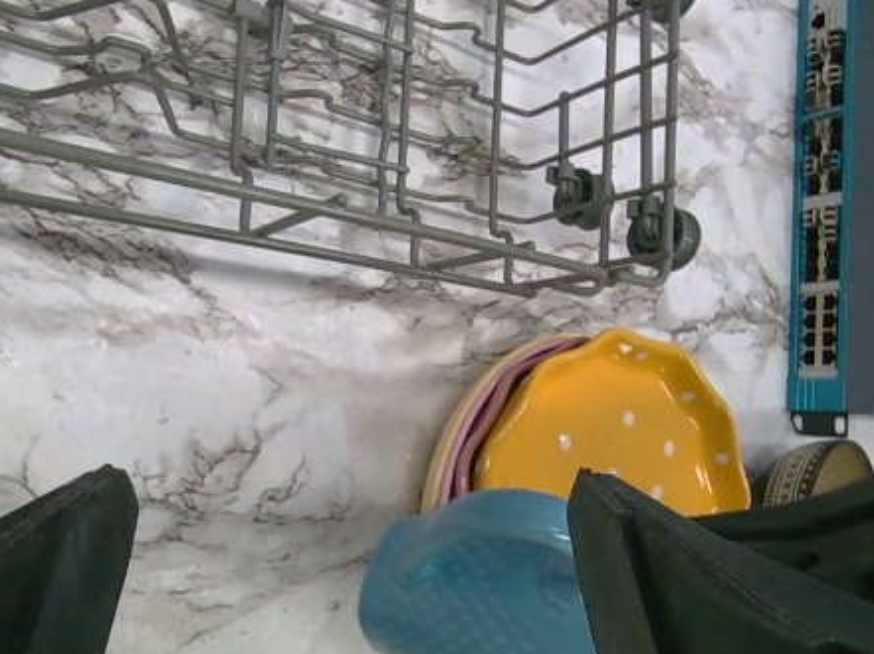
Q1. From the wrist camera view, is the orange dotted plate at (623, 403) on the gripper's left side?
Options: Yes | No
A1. No

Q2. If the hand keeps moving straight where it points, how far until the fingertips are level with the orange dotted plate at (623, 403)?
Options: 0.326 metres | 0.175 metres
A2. 0.175 metres

